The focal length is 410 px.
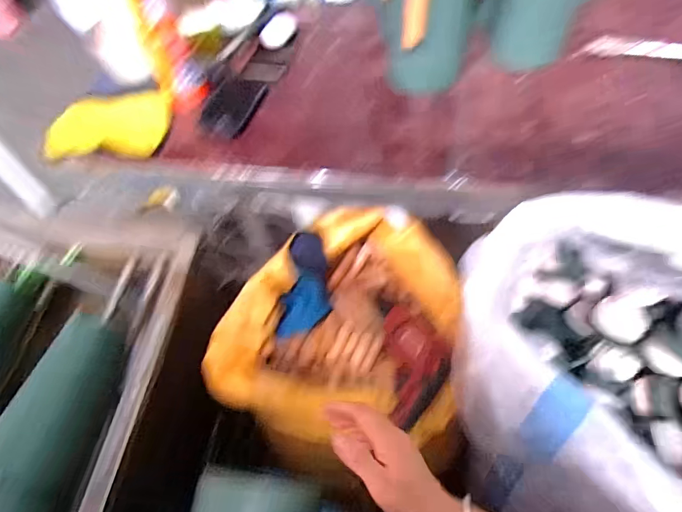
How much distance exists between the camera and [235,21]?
818 millimetres

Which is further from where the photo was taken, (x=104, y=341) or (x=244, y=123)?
(x=104, y=341)

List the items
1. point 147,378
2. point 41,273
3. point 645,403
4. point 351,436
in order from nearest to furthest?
point 351,436, point 645,403, point 147,378, point 41,273

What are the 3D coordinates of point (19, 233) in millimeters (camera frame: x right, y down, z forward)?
(-685, -47, 912)

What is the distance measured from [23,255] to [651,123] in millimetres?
1225

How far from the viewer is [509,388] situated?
0.47 m

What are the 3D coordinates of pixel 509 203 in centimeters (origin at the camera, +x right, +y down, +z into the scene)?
(26.6, -8.3, 63.4)

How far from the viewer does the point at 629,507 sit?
1.283 feet

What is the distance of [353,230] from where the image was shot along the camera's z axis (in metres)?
0.77

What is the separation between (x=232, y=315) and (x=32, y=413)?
321mm

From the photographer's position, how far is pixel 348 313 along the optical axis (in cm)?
80.5

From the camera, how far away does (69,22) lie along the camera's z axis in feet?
6.63

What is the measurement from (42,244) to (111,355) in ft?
1.23

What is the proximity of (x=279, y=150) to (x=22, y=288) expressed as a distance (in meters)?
0.65

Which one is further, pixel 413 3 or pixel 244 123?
pixel 244 123

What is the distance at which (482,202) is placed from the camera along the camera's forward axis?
2.103 feet

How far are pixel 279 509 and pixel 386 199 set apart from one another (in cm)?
43.9

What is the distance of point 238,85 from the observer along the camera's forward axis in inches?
29.14

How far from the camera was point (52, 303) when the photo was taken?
0.86 meters

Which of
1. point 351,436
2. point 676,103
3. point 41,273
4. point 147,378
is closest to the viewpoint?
point 351,436

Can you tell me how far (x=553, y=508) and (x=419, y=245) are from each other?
43.2 cm

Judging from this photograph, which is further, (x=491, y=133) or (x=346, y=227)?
(x=346, y=227)

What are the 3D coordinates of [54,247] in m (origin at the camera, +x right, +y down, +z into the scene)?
(-0.589, -0.017, 0.877)
